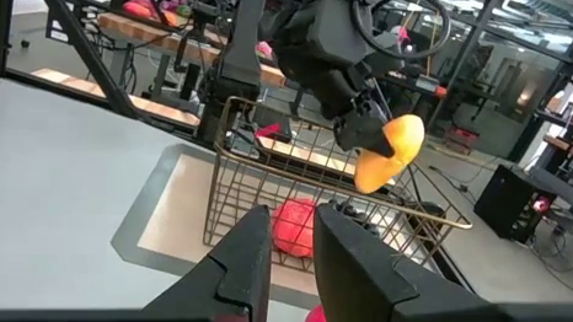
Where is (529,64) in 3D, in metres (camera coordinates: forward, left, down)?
(4.982, -2.937, -1.172)

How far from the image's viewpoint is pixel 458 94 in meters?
5.118

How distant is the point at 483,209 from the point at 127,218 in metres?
3.514

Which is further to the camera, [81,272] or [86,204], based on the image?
[86,204]

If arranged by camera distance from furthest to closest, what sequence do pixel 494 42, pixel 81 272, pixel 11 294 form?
pixel 494 42, pixel 81 272, pixel 11 294

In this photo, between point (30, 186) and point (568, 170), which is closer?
point (30, 186)

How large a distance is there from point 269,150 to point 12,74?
1.446 ft

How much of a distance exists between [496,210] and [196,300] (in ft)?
12.075

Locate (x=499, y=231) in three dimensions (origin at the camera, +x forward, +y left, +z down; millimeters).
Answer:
(3222, -1664, 552)

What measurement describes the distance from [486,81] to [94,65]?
531.4 centimetres

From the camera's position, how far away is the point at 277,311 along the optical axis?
15.06 inches

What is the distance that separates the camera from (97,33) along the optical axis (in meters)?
1.605

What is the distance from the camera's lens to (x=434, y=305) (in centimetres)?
5.9

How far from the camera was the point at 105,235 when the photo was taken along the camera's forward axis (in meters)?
0.390

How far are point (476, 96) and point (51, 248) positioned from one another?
549.9 centimetres

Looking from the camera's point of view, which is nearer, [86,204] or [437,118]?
[86,204]

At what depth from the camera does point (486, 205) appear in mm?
3406

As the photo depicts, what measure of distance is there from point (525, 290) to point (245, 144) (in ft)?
8.359

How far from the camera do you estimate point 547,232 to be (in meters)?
3.468

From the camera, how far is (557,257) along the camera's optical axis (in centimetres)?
317.1

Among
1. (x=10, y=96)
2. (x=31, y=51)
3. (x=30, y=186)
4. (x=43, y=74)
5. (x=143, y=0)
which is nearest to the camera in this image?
(x=30, y=186)

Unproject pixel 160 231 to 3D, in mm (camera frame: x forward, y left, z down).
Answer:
(427, 137, 77)

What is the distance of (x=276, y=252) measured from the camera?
46.7 centimetres
